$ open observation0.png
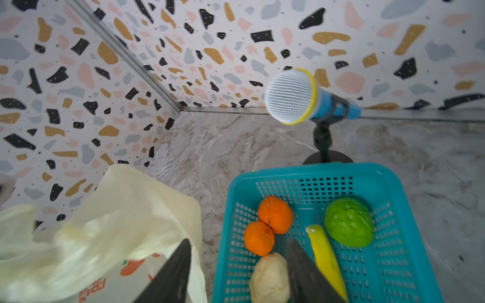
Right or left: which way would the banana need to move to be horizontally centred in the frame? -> Left
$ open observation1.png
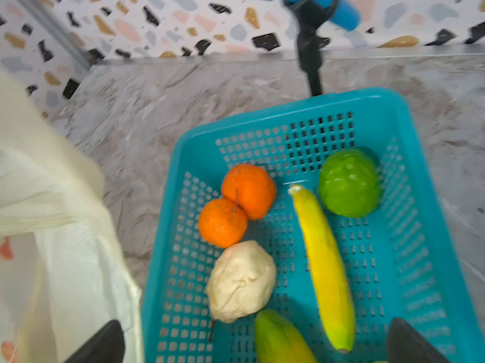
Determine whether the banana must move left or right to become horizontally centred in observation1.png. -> Left
